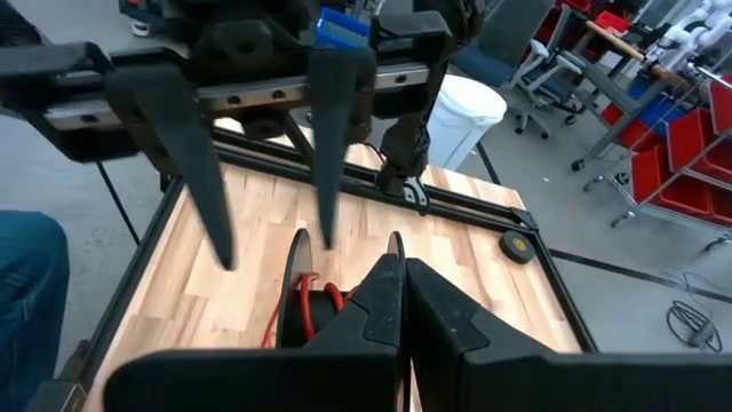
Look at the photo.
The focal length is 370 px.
Say whether the point at column 121, row 111 is located less than 0.2 m from the camera that shot this. Reply YES or NO.
YES

Depth-wise, the point at column 23, row 373 or the point at column 708, row 60: which comes first?
The point at column 23, row 373

Estimate, in the real 3D scene, the distance from the point at column 366, row 92 to the point at column 636, row 104.
3.59 m

From the camera's point of view, which is nearer: the point at column 661, row 327 or the point at column 695, row 177?
The point at column 661, row 327

What is the depth value of the point at column 366, row 92?
0.17 m

Quick one: depth of the point at column 636, row 104?
2.93 m

